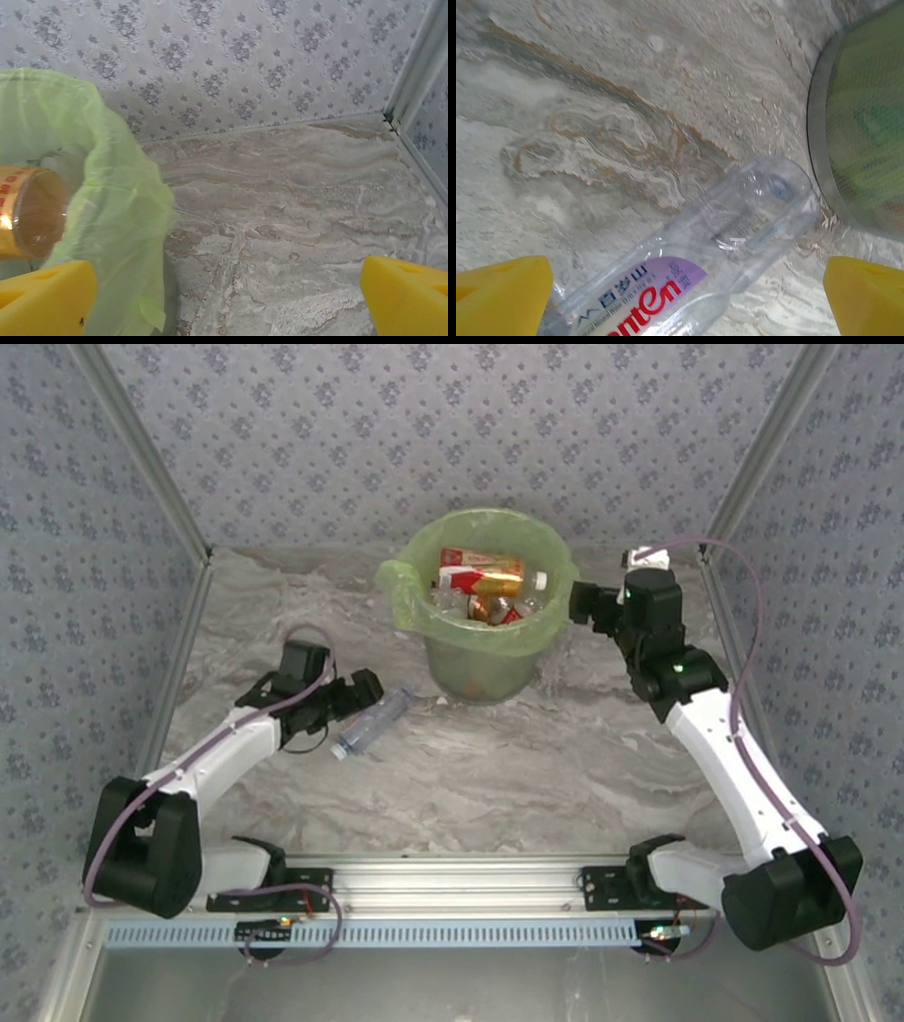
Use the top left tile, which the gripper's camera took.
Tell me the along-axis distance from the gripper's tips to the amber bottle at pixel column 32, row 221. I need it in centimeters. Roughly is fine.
9 centimeters along the approach axis.

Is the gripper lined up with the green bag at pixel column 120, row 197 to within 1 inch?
no

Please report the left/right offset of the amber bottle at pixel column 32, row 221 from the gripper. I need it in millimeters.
136 millimeters left, more or less.

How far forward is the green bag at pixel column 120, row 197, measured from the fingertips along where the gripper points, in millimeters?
It's 51 millimeters.

